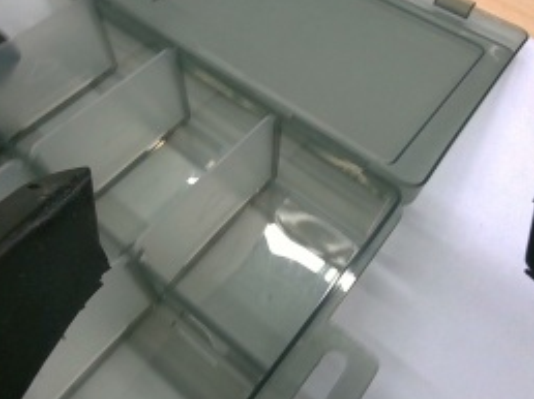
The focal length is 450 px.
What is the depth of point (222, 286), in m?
0.158
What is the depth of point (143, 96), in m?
0.167
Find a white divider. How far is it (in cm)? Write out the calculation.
Position in the image: (199, 211)
Endpoints: (147, 265), (274, 135)
Apparent size = √((274 - 147)² + (265 - 135)²) = 182 px
True size ≈ 6.0 cm
Distance = focal length × true size / apparent size = 450 × 6.0 / 182 = 14.8 cm
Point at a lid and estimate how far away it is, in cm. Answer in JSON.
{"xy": [367, 54], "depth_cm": 22.5}
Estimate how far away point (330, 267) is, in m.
0.163
